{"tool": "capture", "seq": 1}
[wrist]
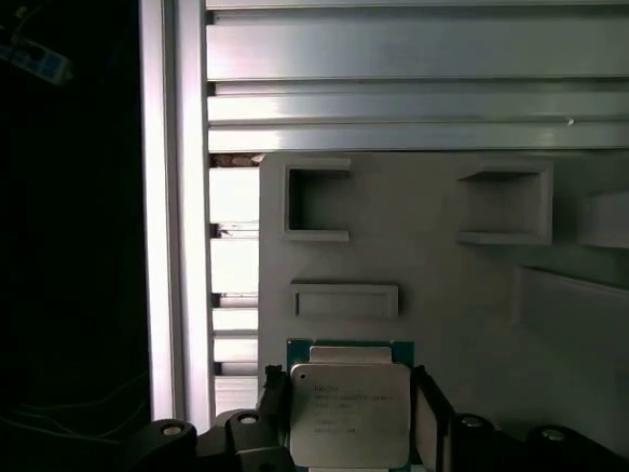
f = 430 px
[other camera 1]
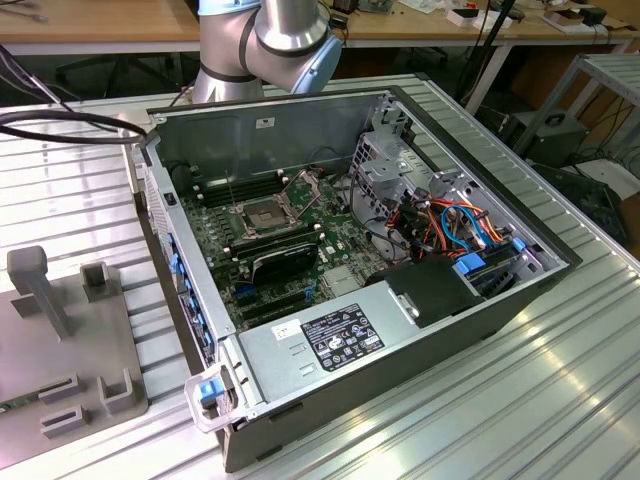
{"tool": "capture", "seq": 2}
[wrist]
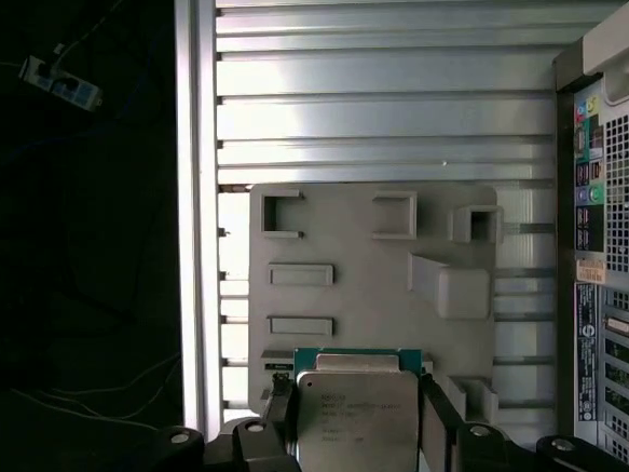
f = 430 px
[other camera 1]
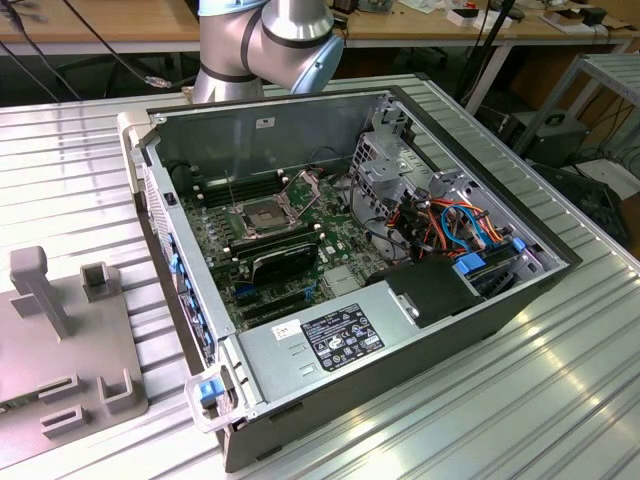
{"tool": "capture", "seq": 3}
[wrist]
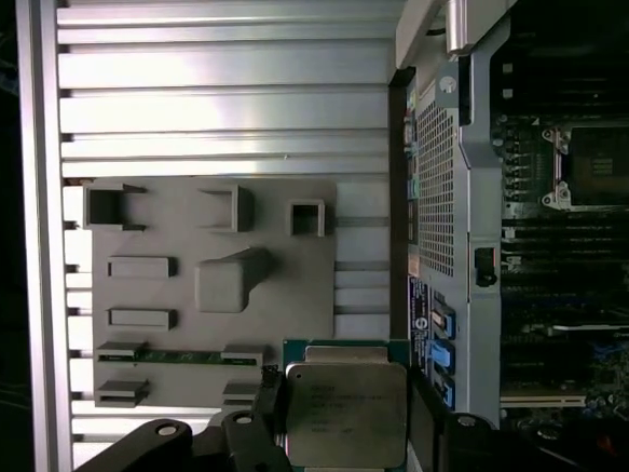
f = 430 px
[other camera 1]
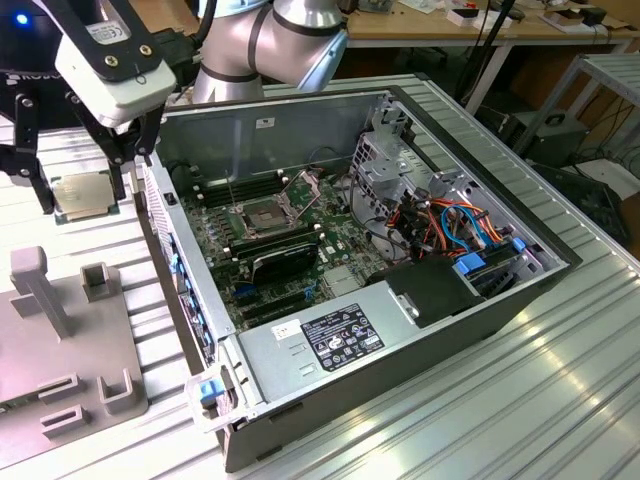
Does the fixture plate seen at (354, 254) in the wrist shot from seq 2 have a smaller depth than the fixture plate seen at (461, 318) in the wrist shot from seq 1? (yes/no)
no
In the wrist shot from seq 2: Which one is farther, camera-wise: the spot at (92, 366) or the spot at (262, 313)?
the spot at (92, 366)
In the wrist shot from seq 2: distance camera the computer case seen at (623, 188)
299 millimetres
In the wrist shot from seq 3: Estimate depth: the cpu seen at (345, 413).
148 millimetres
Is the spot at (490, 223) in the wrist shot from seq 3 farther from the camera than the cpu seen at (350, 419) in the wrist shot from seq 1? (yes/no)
yes
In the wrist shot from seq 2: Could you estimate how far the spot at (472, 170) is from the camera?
379 millimetres
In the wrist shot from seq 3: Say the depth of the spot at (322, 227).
341 millimetres
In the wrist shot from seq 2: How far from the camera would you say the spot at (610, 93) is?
311 millimetres
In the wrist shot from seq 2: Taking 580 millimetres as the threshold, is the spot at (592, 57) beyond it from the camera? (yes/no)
no
